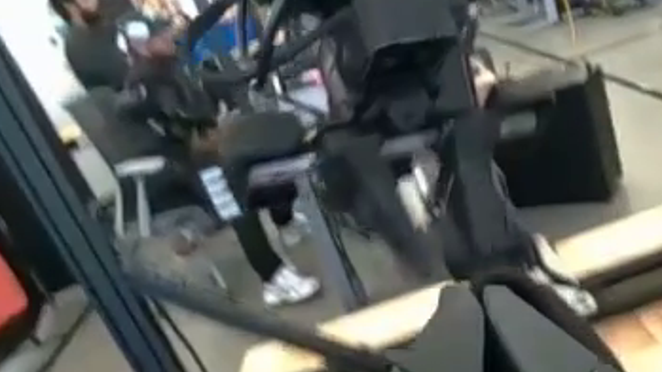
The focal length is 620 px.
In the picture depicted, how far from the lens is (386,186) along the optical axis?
0.32 m

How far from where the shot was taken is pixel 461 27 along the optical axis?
1.000 ft

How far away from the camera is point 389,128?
0.33 metres

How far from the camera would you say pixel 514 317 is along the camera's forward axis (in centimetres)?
8.6

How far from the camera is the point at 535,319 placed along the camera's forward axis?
0.279 ft

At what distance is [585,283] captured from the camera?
0.69m

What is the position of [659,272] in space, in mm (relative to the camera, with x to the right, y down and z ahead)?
(372, 97, 655)

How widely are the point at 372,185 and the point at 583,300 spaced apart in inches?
17.60

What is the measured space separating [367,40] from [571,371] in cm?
25.6

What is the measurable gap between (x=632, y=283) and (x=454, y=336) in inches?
26.24

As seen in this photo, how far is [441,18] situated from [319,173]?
101 mm

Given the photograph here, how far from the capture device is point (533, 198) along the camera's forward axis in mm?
2837

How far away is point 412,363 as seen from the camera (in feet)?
0.24

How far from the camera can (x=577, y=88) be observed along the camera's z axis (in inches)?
100.80

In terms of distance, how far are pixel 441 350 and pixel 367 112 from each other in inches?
10.14

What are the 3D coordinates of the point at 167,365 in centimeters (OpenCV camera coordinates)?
(-16.8, 18.8, 66.4)

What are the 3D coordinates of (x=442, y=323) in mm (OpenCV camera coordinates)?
(16, 20, 86)

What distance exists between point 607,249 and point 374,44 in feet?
1.87
